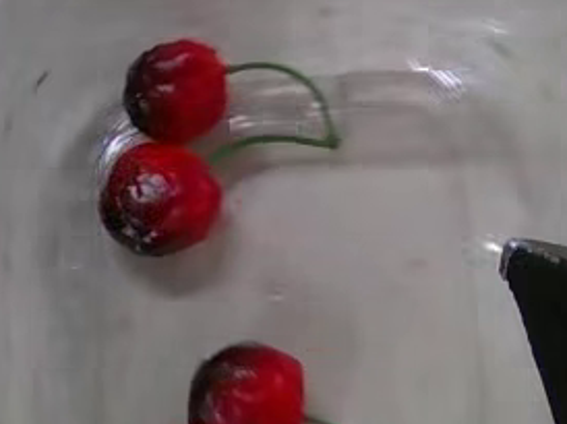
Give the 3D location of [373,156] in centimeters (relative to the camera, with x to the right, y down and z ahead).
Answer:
(2.5, -1.6, 24.0)

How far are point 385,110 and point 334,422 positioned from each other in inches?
3.54

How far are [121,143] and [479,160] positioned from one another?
10.3 cm

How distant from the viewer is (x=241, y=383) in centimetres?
20.2

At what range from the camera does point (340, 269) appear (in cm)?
23.2

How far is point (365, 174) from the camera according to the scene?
23.9 cm

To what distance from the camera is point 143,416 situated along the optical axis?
222 mm

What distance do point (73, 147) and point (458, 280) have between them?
0.117m

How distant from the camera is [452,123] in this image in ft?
0.788

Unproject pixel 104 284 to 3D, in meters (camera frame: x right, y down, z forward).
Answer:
(-0.052, 0.021, 0.231)

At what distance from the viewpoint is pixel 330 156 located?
9.44 inches

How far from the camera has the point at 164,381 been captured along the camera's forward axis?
0.225 metres

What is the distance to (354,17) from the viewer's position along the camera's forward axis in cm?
24.0

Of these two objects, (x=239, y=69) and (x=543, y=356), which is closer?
(x=543, y=356)

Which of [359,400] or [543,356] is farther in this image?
[359,400]

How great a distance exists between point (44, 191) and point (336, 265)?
0.088m
